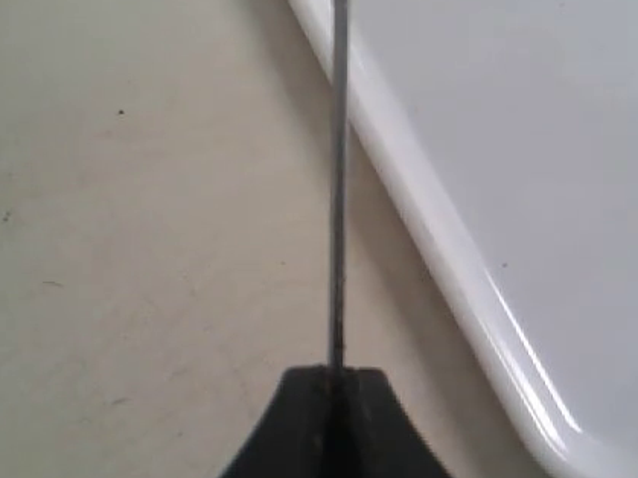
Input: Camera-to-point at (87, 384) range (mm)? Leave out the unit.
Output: 235
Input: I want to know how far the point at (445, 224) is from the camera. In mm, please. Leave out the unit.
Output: 241
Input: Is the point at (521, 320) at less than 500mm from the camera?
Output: Yes.
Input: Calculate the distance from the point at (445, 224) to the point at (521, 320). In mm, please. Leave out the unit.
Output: 38
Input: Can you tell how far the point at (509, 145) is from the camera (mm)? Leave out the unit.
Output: 253
